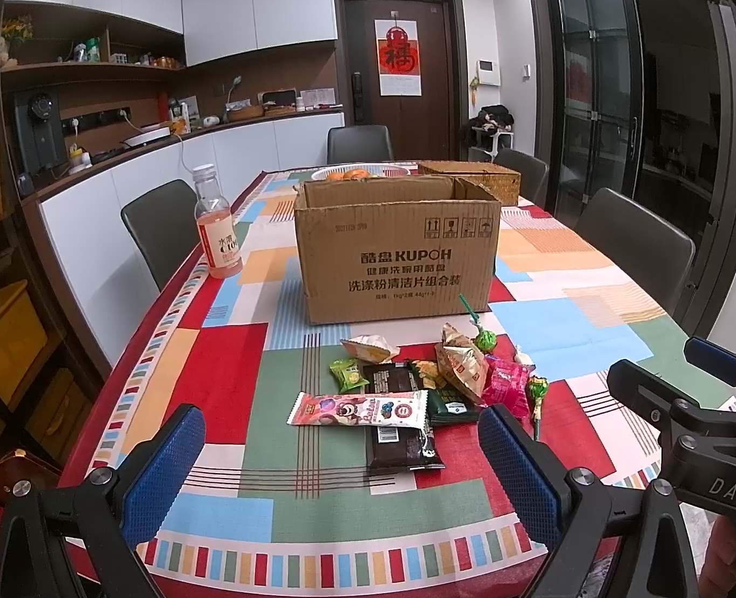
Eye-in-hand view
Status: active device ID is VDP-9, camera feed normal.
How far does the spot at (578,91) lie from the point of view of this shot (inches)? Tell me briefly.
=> 54 inches or so.
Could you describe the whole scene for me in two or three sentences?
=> A long table with a colorful patchwork-style cloth stands in a home dining area, with dark chairs around it and white cabinets along the left wall. A cardboard box, a bottle of pink drink and a small pile of wrapped snacks sit on the table, with a woven basket farther back. A dark door with a red Chinese decoration is at the far end of the room.
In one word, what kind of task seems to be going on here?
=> Sorting
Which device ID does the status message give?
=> The device ID given is VDP-9.
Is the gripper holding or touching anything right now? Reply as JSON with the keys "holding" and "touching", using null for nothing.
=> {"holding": null, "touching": null}
